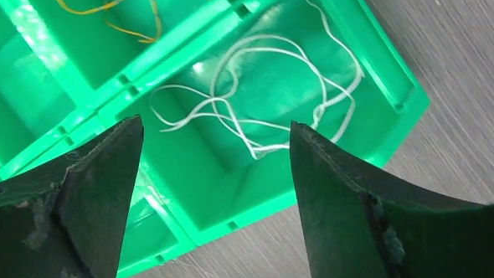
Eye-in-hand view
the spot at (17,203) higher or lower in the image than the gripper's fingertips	lower
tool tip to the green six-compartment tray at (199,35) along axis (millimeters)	73
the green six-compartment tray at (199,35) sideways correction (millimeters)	left 10
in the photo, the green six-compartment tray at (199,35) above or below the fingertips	above
